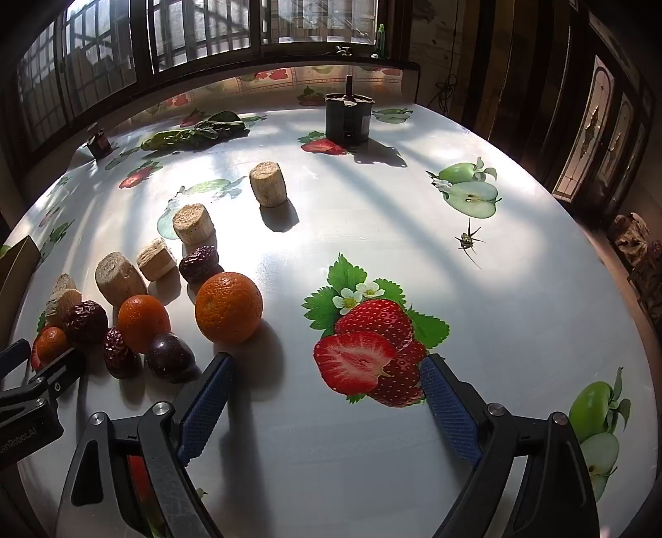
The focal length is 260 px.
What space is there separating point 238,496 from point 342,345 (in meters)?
0.089

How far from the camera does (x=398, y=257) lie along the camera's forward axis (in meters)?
0.159

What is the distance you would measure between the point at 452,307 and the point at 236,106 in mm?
561

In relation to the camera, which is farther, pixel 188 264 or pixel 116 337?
pixel 188 264

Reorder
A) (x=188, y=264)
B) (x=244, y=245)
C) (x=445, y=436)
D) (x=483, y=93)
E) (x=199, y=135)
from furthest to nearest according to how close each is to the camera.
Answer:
(x=483, y=93)
(x=199, y=135)
(x=244, y=245)
(x=188, y=264)
(x=445, y=436)

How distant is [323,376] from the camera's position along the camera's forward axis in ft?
0.370

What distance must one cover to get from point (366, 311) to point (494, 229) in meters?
0.138

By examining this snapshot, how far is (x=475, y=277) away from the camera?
0.150 m

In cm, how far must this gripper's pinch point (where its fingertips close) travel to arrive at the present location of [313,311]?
2.5

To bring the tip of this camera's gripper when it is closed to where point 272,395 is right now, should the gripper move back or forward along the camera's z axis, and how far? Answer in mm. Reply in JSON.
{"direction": "back", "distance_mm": 22}

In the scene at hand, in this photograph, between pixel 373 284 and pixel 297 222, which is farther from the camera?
pixel 297 222

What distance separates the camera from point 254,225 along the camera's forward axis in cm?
17.8

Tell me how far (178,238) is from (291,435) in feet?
0.527

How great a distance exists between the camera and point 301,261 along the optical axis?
0.512ft

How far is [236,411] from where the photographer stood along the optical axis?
0.333ft

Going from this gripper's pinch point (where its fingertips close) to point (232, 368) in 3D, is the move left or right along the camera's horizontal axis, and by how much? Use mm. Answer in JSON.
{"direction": "left", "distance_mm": 45}

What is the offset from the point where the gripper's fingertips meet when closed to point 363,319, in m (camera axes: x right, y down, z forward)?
(0.018, -0.019, 0.003)

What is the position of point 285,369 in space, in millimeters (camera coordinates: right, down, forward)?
(-20, 40, 115)

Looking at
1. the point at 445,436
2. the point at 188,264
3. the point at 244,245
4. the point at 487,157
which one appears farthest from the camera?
the point at 487,157

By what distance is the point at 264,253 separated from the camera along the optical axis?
0.526 feet

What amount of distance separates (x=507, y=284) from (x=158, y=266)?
9.23 inches

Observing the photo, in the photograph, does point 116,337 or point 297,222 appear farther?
point 297,222

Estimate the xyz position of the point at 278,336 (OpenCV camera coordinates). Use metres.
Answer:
(-0.024, 0.026, 0.125)

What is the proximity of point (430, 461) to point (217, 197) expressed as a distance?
24.4 cm

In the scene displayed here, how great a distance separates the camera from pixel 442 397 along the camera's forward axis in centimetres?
8.6

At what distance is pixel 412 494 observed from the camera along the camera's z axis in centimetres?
7.7

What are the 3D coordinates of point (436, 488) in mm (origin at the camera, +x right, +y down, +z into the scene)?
(48, 90, 78)
